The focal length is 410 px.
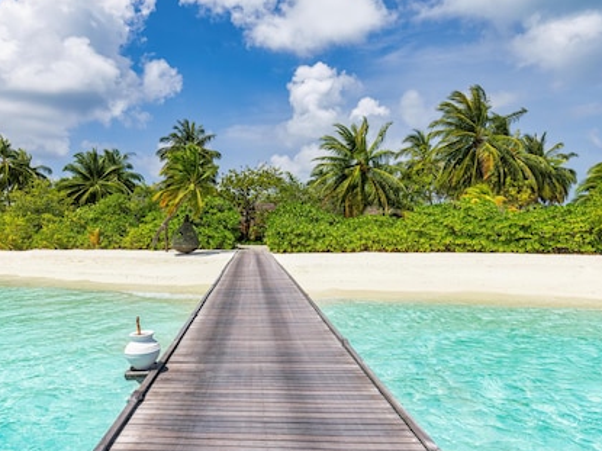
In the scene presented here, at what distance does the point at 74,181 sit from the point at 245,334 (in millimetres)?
37893

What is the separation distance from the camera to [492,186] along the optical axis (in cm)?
3257

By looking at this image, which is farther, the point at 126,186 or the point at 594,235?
the point at 126,186

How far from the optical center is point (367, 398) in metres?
5.47

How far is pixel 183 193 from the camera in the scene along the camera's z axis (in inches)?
934

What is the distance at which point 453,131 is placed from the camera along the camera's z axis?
31.4 metres

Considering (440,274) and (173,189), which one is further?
(173,189)

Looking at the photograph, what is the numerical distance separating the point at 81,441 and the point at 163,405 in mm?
2139

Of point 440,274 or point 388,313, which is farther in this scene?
point 440,274

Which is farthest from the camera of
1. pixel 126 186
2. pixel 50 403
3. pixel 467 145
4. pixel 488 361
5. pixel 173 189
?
pixel 126 186

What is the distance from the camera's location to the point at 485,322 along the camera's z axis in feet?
41.9

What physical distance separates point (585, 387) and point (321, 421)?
6342 mm

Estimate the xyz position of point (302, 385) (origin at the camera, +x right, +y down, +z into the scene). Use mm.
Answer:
(-22, 2169, 5801)

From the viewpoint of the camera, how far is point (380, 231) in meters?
23.5

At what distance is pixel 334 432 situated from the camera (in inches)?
180

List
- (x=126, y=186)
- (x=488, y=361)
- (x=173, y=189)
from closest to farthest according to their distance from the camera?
(x=488, y=361), (x=173, y=189), (x=126, y=186)

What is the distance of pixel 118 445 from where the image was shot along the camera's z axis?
397 centimetres

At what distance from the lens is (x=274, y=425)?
15.3ft

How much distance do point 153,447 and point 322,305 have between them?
10469 millimetres

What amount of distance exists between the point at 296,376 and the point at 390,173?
94.4 ft

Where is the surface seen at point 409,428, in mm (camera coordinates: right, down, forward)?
(1109, 2137, 4700)

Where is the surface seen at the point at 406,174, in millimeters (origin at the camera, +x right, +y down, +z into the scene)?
(9925, -5021, 40815)

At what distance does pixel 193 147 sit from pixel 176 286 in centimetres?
1092
